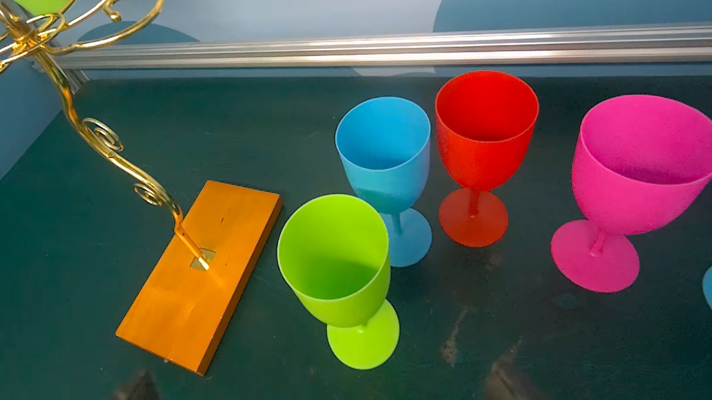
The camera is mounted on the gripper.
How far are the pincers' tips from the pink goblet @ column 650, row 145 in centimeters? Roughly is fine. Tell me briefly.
36 cm in a straight line.
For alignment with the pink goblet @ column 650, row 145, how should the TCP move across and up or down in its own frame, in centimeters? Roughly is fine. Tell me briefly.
Move 28 cm to the right and 5 cm down.
